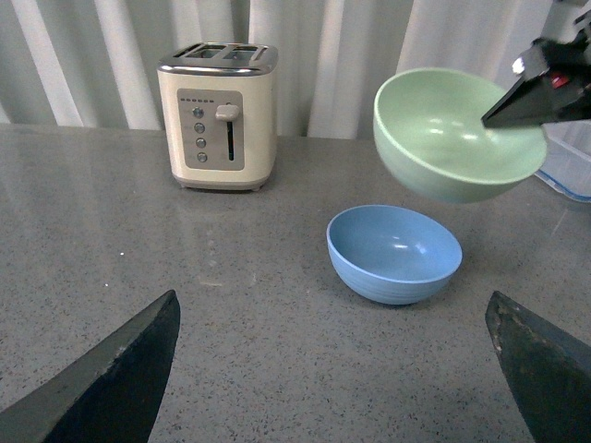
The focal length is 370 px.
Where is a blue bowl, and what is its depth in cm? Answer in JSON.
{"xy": [396, 254], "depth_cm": 41.5}
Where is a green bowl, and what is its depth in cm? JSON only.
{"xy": [452, 138], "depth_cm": 37.5}
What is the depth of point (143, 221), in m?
0.481
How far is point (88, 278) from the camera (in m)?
0.383
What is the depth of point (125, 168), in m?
0.625
